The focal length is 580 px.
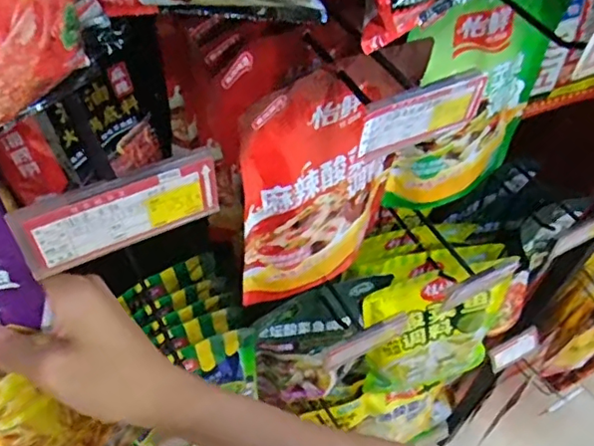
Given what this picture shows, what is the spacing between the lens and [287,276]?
22.43 inches

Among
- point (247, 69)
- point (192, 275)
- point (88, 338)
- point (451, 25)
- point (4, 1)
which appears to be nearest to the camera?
point (4, 1)

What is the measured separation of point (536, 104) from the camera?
73.1cm

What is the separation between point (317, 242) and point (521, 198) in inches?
16.05

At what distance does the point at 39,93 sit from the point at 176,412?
7.82 inches

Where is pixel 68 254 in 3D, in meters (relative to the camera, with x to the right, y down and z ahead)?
(-0.115, 0.016, 0.293)

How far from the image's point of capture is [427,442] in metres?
1.473

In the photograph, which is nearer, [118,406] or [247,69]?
[118,406]

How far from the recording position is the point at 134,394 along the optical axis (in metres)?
0.342

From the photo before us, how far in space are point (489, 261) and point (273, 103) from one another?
17.16 inches

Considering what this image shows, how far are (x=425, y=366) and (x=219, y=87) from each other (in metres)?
0.548

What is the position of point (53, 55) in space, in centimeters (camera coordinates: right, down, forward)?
(-12.6, -8.7, 30.0)

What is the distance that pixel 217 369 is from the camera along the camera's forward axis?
682mm

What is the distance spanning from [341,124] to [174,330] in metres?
0.321

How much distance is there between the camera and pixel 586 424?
1798mm

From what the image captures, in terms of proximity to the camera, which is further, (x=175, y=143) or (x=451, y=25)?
(x=175, y=143)

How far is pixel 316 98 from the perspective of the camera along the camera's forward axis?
437 millimetres

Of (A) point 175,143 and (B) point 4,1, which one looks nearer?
(B) point 4,1

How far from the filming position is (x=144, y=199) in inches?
11.63

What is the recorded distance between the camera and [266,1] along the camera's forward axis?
0.358 metres

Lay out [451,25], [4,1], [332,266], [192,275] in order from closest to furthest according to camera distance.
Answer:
[4,1], [451,25], [332,266], [192,275]

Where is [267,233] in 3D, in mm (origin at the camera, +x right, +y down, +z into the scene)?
(-26, 9, 513)

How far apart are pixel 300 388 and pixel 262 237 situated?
14.91 inches
